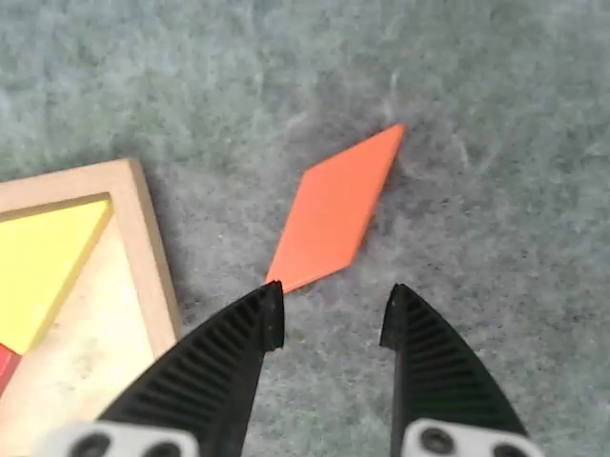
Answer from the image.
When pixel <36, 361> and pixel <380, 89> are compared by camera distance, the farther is pixel <36, 361>.
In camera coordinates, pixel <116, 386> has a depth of 16.6 cm.
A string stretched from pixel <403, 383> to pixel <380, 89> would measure 9.4 cm.
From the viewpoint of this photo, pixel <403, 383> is 8.8 cm away.
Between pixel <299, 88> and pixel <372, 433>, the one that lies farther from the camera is pixel <372, 433>.
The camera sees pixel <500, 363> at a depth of 15.6 cm.
